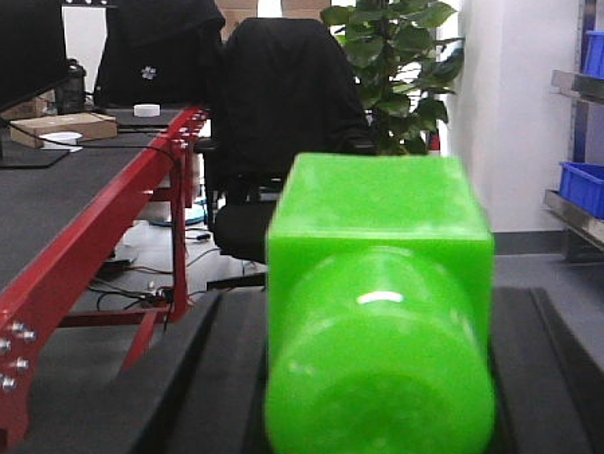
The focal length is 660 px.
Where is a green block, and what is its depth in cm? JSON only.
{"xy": [379, 390], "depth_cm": 7.9}
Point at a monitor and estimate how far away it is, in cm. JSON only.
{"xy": [10, 40], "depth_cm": 144.7}
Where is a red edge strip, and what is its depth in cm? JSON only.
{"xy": [71, 254], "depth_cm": 103.6}
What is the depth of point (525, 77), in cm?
295.1
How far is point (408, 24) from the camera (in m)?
3.208
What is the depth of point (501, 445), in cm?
8.0
